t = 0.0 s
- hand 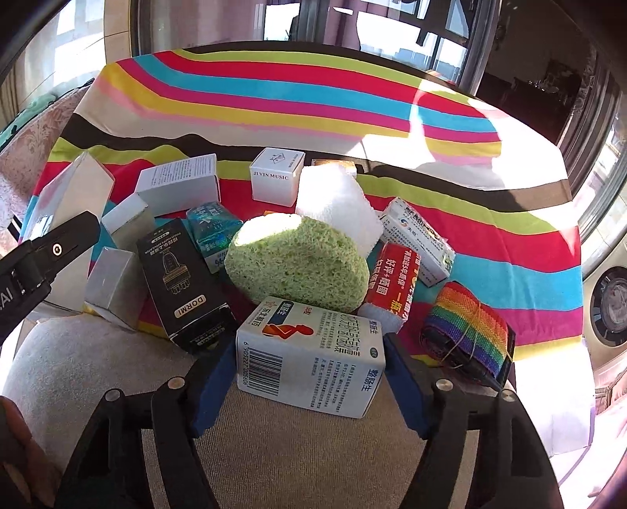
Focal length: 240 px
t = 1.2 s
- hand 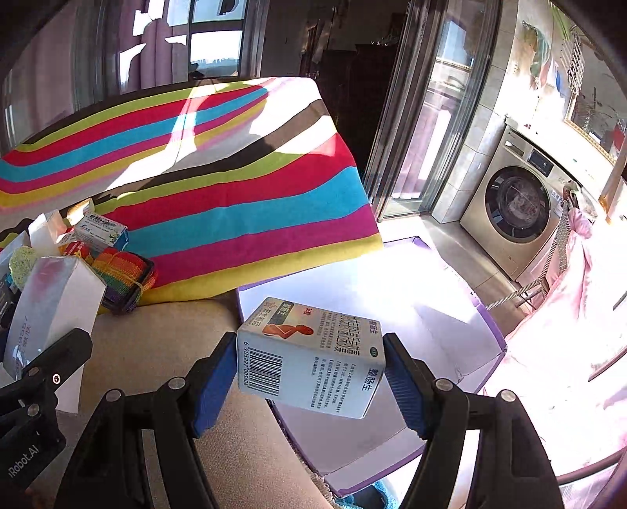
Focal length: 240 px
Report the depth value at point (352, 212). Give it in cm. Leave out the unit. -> 31.0
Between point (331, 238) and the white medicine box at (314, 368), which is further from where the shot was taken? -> point (331, 238)
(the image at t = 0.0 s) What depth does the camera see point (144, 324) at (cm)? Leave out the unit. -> 14.4
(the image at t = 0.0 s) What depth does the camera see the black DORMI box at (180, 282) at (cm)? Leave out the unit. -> 12.4
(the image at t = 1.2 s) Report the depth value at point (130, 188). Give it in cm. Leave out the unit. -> 30.6
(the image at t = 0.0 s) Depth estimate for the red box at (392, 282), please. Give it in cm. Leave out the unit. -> 13.6
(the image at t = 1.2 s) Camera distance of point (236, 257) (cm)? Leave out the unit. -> 23.9
